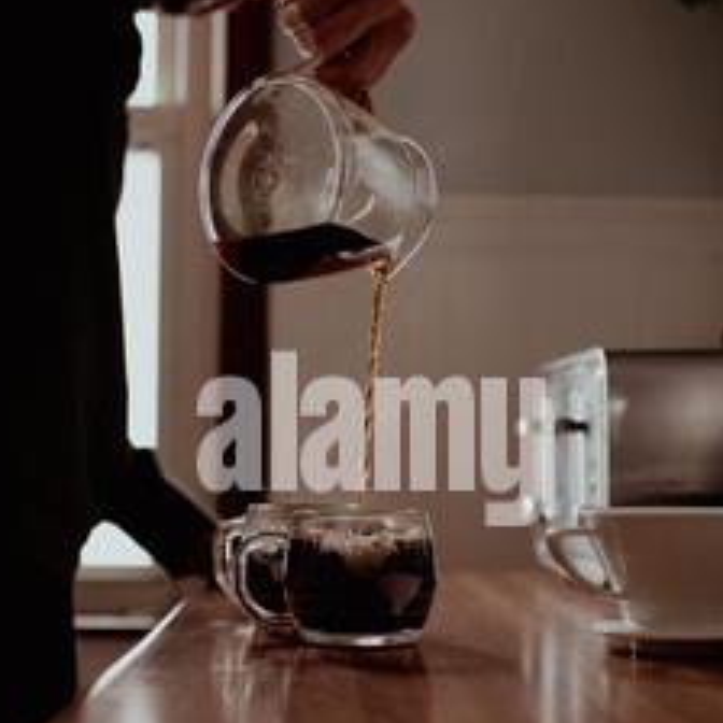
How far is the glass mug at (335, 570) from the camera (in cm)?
92.7
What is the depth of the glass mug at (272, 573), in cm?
103.5
